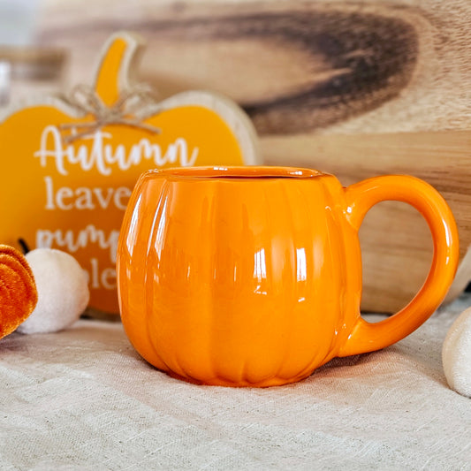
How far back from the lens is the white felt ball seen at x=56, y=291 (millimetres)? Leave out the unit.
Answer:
427
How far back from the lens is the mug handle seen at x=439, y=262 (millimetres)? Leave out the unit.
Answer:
378
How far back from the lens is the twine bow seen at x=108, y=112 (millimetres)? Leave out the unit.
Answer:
478
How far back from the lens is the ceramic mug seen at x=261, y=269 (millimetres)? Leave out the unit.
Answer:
358
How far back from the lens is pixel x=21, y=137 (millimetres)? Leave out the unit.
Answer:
485
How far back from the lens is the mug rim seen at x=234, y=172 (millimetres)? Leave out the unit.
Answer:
411
